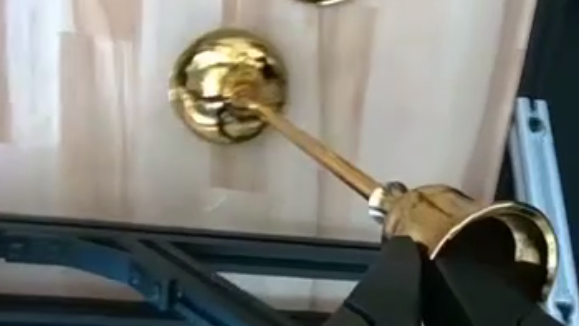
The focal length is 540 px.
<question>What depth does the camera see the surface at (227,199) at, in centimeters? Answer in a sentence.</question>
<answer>The surface at (227,199) sits 35.2 cm from the camera.</answer>
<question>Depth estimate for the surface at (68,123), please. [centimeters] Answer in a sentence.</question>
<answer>Along the camera's viewing axis, the surface at (68,123) is 33.8 cm out.</answer>
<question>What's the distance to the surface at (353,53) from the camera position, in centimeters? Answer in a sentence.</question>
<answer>The estimated depth of the surface at (353,53) from the camera is 32.5 cm.</answer>
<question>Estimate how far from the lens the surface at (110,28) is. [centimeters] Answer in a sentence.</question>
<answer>The estimated depth of the surface at (110,28) from the camera is 32.2 cm.</answer>
